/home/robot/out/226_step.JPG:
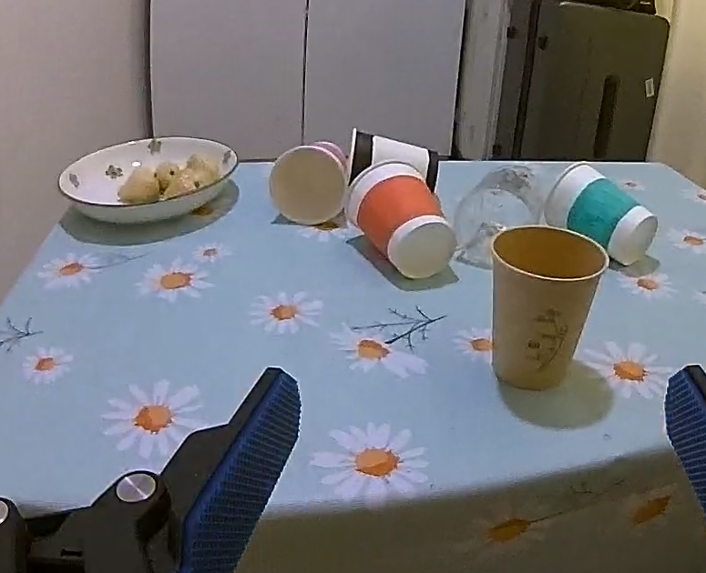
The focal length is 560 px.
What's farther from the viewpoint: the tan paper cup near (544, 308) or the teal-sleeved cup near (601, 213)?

the teal-sleeved cup

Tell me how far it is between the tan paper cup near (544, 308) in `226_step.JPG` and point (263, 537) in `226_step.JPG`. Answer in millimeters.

196 mm

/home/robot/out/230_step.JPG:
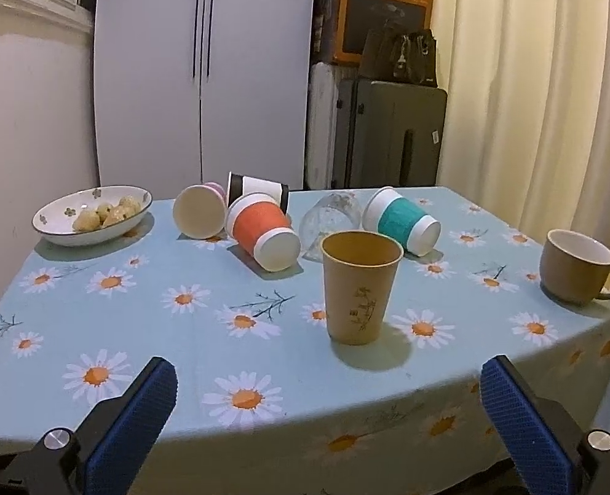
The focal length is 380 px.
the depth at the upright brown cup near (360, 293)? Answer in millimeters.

305 mm

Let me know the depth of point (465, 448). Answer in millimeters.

361 mm

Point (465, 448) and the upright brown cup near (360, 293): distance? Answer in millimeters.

240 mm

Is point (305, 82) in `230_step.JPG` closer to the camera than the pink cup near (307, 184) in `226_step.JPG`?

no

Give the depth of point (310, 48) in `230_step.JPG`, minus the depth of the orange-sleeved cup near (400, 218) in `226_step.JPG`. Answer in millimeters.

1174 mm

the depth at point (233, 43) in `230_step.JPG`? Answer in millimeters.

1517 mm

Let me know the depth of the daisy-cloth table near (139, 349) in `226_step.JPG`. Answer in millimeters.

371 mm

